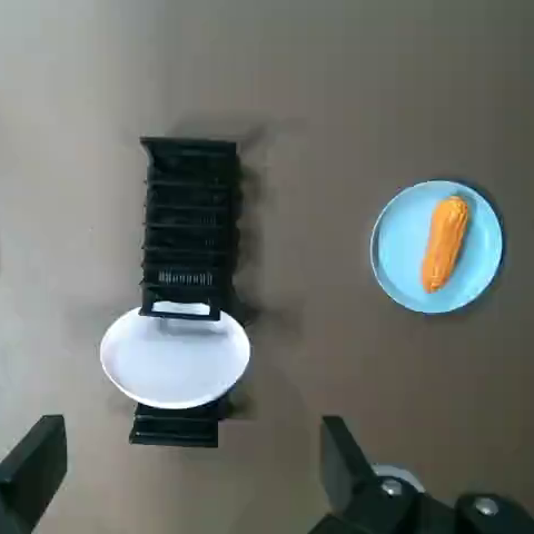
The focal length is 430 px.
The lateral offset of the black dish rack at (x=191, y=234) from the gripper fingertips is 30 mm to the left.
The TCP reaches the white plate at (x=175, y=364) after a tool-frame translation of 49 mm to the left, 111 mm down and 379 mm forward.
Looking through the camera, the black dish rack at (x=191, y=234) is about 578 mm away.
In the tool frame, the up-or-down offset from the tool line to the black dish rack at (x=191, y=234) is 52 mm up.
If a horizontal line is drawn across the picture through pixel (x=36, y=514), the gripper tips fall above it.
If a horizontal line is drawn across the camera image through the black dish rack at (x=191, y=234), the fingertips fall below it.
